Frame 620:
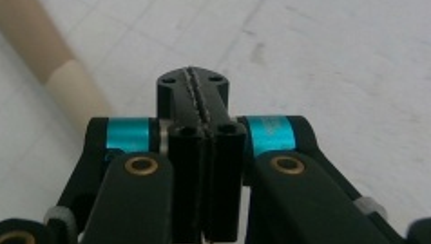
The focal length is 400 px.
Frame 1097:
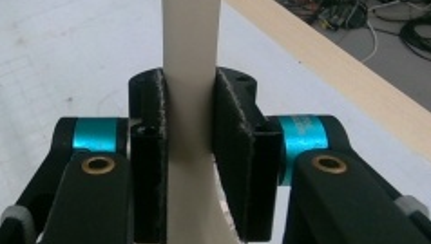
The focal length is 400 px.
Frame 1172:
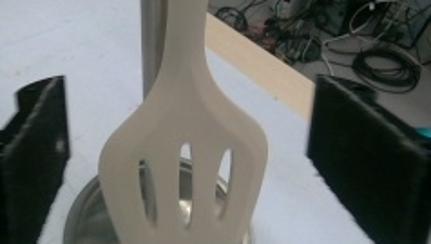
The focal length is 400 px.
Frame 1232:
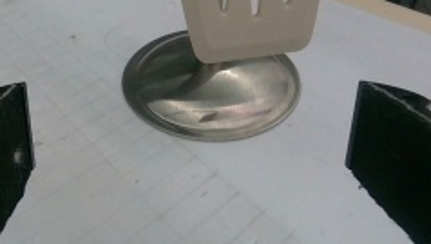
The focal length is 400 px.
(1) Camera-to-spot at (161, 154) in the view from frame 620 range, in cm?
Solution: Approx. 7.3 cm
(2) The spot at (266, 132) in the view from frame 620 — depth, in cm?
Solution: Approx. 8.4 cm
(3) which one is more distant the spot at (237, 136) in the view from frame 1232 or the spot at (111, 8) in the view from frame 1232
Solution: The spot at (111, 8) in the view from frame 1232
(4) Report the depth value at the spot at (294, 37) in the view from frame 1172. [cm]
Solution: Approx. 160.7 cm
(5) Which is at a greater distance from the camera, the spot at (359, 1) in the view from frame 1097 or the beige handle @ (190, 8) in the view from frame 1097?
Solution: The spot at (359, 1) in the view from frame 1097
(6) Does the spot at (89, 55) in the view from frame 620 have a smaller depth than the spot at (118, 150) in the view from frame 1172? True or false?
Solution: True
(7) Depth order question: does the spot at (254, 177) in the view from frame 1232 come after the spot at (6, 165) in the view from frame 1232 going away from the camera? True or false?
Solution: True
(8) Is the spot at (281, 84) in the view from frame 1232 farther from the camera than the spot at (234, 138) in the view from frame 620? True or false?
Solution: True
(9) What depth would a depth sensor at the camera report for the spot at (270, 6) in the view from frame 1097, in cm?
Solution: Approx. 55.0 cm
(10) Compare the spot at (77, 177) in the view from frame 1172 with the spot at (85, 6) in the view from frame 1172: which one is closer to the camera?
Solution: The spot at (77, 177) in the view from frame 1172
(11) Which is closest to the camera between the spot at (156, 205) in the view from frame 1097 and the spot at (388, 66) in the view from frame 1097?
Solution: The spot at (156, 205) in the view from frame 1097
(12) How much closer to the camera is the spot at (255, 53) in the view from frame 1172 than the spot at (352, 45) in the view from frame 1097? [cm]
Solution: 96.2 cm
